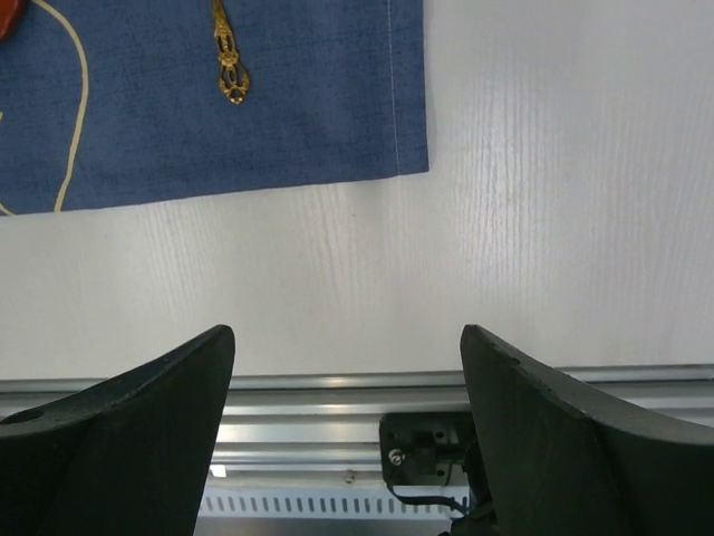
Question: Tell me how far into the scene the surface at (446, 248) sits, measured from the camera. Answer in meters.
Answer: 0.311

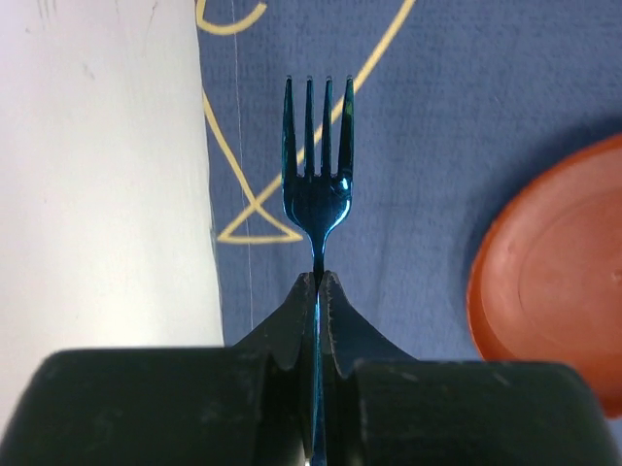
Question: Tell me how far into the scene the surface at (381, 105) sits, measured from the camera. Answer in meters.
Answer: 0.188

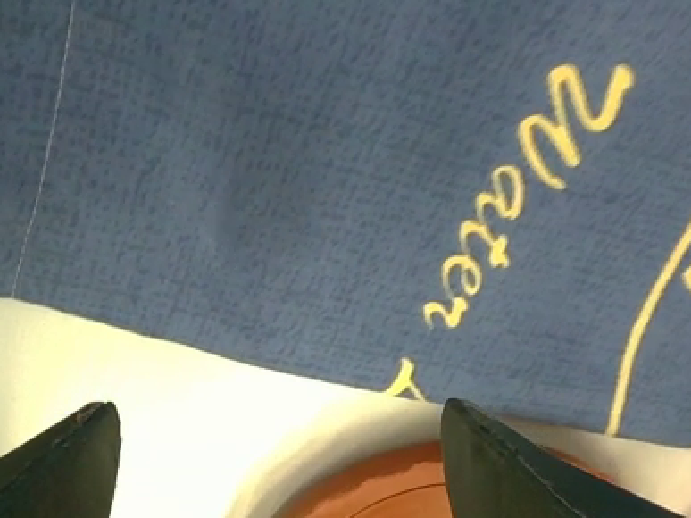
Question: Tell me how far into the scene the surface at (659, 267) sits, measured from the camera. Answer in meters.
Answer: 0.227

